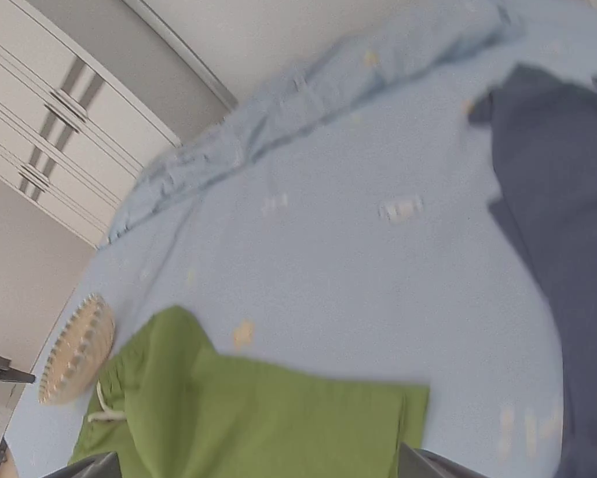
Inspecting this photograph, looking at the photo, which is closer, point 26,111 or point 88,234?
point 26,111

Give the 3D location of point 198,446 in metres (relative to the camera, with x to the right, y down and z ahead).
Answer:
(-0.091, 0.193, 0.227)

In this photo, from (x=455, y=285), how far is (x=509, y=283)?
0.046m

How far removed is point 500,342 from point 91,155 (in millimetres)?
1952

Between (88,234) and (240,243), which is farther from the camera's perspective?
(88,234)

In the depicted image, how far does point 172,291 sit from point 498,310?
504mm

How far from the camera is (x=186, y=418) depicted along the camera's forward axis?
26.0 cm

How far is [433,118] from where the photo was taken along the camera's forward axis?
42.9 centimetres

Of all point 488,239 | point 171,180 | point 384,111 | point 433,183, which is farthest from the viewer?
point 171,180

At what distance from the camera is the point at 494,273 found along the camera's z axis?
9.39 inches

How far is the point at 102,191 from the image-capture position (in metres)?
1.727

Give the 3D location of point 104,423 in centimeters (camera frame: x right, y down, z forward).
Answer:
(-29.7, 27.3, 34.0)

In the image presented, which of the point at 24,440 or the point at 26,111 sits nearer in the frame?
the point at 24,440

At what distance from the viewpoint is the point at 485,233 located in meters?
0.268

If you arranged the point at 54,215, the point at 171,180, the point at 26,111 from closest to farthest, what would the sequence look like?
the point at 171,180 < the point at 26,111 < the point at 54,215

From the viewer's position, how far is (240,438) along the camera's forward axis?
225mm

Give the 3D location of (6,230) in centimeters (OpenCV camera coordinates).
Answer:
(-244.0, -22.2, 186.3)

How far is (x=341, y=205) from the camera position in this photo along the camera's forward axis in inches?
16.22

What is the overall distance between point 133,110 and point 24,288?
2.096 m

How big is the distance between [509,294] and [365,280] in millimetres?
137

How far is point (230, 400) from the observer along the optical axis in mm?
257

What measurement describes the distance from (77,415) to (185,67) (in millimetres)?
1754

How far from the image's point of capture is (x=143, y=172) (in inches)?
52.36
